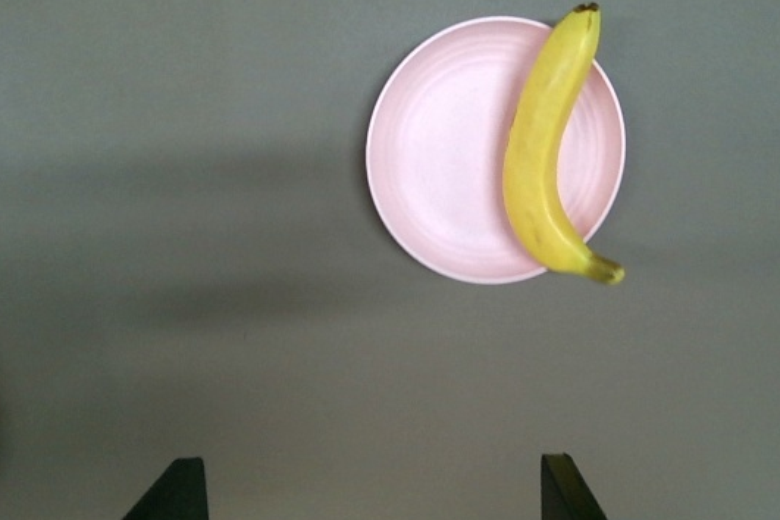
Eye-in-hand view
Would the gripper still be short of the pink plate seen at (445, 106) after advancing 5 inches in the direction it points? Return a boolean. true
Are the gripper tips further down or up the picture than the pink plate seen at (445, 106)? down
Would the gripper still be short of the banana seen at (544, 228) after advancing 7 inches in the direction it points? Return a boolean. true
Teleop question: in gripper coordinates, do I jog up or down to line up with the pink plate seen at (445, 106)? up
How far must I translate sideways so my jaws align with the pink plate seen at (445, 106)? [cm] right: 3.9 centimetres
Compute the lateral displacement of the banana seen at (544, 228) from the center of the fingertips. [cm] right: 11.1 centimetres
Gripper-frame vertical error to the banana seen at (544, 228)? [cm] up: 5.3 centimetres
